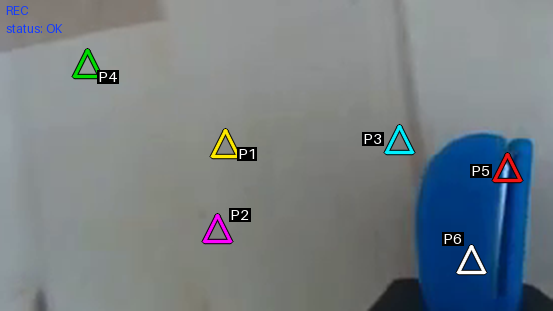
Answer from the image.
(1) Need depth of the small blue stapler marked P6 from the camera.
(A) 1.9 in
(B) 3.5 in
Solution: B
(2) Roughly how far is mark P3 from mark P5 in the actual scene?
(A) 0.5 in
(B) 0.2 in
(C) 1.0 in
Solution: C
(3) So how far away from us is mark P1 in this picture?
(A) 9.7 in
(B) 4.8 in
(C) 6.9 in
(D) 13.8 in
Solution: B
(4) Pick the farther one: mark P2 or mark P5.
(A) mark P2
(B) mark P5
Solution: A
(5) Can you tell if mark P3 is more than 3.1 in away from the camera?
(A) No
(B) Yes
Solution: B
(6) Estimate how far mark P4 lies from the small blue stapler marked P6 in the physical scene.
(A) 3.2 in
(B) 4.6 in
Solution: A
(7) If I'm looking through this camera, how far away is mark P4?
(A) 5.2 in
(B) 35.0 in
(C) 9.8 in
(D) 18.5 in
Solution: A
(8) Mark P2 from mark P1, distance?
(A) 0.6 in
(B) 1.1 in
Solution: A
